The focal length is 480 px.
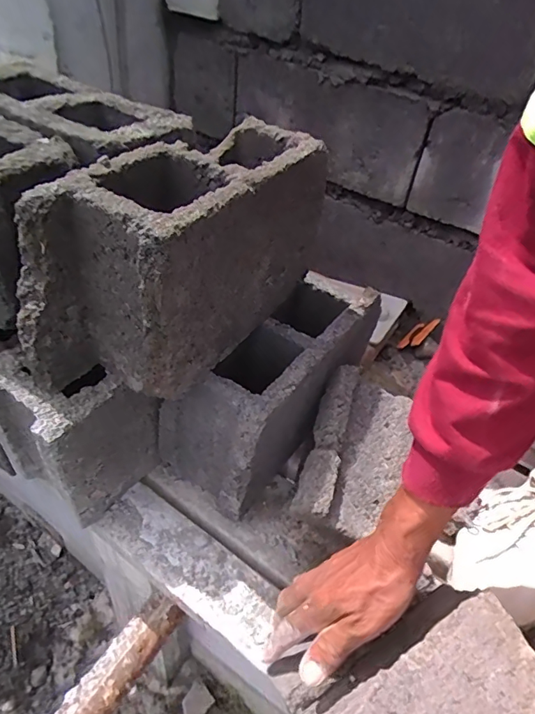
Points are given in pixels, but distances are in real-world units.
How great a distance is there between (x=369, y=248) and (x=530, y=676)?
81.8 cm

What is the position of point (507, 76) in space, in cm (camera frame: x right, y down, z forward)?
(37.3, -43.5, 74.5)

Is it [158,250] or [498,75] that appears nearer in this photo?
[158,250]

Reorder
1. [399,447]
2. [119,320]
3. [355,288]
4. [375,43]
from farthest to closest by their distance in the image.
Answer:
[355,288] → [375,43] → [399,447] → [119,320]

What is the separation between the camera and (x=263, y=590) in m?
0.54

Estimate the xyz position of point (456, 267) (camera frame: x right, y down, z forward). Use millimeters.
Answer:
(368, -174, 937)

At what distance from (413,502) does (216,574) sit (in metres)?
0.28

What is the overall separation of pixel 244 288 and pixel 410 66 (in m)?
0.61

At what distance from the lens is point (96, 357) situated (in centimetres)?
48.5

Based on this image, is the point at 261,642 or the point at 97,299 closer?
the point at 97,299

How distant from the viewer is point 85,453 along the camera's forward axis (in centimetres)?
48.2

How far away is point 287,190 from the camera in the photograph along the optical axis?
47.1 cm

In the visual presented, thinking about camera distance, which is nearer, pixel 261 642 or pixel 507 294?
pixel 507 294

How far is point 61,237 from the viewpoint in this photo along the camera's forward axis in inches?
14.66

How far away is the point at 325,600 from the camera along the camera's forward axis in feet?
1.30

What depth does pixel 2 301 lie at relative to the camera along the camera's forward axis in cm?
42.5

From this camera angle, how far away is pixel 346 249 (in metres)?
1.04

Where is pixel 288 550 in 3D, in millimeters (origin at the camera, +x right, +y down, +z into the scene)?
(25, 233, 577)

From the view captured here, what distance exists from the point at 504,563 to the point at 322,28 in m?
0.92

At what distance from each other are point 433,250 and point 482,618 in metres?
0.73

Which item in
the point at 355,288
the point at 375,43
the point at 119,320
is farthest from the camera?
the point at 355,288

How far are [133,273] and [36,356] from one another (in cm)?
12.3

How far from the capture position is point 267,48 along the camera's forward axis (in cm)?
100.2
